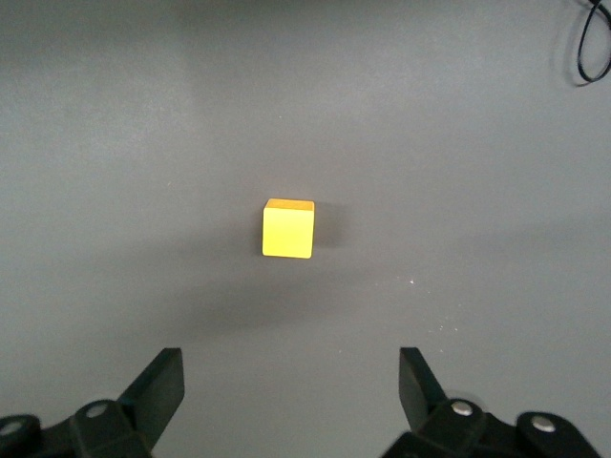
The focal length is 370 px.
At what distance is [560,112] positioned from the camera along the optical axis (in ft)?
1.26

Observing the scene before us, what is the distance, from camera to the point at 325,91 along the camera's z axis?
0.38 meters

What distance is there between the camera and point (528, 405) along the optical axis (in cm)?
48.3

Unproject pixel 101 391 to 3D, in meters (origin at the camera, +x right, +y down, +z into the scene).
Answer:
(-0.272, 0.213, 0.482)

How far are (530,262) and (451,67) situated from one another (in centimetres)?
24.1

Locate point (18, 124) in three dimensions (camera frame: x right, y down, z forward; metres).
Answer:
(-0.309, -0.113, 0.391)

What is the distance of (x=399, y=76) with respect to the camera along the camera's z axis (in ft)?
1.23

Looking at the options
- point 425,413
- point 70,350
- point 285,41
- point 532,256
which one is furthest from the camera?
point 70,350

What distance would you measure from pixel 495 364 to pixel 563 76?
341 millimetres

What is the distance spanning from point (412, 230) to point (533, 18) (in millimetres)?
240

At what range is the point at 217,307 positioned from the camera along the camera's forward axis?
0.45m

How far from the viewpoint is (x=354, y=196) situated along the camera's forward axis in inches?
16.13

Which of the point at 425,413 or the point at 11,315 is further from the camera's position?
the point at 11,315

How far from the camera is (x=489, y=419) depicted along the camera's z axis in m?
0.10

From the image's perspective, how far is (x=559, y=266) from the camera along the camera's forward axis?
1.413 ft

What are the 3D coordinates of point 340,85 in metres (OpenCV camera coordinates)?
(0.033, -0.149, 0.379)

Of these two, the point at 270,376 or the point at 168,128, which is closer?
the point at 168,128

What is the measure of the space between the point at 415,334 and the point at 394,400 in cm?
10.0

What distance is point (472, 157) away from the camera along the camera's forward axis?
0.40 m

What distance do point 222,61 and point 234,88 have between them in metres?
0.03

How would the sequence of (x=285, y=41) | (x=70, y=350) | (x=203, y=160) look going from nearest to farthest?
(x=285, y=41)
(x=203, y=160)
(x=70, y=350)

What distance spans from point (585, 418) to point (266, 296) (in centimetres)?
45.4

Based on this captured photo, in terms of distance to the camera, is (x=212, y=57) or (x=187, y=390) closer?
(x=212, y=57)
